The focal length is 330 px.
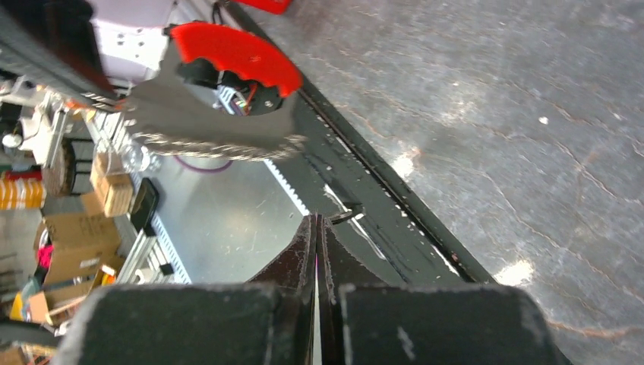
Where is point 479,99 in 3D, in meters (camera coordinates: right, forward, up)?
(0.177, 0.362, 0.093)

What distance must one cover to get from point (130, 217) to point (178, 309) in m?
0.939

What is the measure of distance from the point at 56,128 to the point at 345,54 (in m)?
1.163

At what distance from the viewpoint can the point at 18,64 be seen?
0.162 meters

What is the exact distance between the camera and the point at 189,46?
0.640ft

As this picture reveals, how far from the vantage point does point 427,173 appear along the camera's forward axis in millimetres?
400

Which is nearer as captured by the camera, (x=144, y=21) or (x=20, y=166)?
(x=144, y=21)

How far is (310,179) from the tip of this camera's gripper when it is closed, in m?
0.352

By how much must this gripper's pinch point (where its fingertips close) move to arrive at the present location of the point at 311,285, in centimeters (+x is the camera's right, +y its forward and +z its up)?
(0.0, -7.4, -0.6)

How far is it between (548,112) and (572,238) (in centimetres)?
12.7

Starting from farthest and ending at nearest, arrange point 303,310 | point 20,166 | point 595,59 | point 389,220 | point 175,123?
1. point 20,166
2. point 389,220
3. point 595,59
4. point 175,123
5. point 303,310

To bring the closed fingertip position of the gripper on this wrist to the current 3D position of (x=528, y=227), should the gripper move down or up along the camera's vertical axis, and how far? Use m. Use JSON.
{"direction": "down", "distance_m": 0.029}

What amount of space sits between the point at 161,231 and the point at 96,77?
665 mm

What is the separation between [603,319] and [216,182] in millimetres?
592

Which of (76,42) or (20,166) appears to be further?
(20,166)

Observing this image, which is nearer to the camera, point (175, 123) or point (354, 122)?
point (175, 123)

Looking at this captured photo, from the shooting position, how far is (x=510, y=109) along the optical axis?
1.131 feet

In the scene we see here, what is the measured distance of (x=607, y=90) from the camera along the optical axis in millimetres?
299

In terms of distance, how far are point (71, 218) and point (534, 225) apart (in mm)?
3204

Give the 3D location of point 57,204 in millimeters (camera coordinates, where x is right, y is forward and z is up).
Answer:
(-2751, 3383, -219)

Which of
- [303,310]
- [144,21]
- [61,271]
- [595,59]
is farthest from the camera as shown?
[61,271]

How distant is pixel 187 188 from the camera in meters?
0.699

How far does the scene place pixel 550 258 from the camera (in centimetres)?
32.8

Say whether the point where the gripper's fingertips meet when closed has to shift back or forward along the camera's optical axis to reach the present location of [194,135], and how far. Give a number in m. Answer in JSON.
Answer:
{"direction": "forward", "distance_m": 0.050}

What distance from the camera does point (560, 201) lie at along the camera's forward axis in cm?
32.2

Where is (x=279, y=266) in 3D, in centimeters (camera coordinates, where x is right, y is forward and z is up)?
(-1.1, 8.8, -2.2)

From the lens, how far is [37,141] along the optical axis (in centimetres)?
116.9
